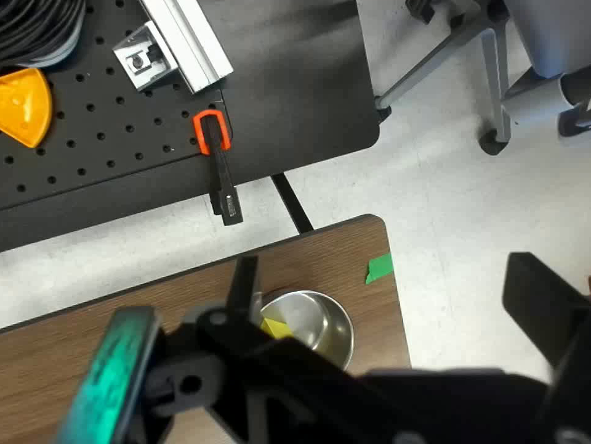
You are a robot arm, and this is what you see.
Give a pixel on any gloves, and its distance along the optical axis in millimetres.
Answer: I'd need a view that shows the gloves, and this one doesn't.
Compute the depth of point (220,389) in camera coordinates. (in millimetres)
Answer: Approx. 117 millimetres
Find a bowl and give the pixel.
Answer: (337,333)
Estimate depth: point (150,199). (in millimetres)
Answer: Approx. 437 millimetres
